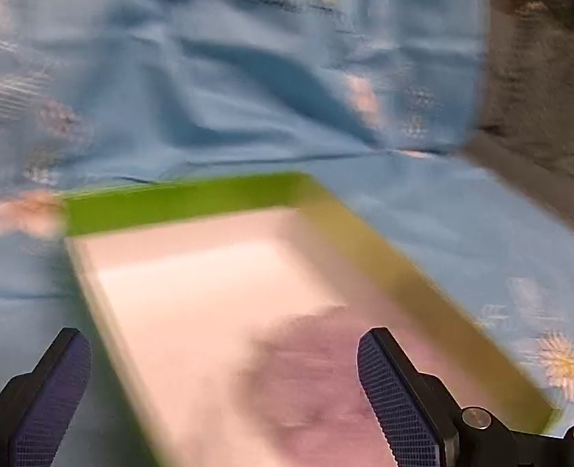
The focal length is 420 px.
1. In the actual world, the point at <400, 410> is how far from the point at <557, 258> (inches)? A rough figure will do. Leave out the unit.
21
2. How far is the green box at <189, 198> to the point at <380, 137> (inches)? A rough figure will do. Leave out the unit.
16
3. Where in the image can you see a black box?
No black box in view
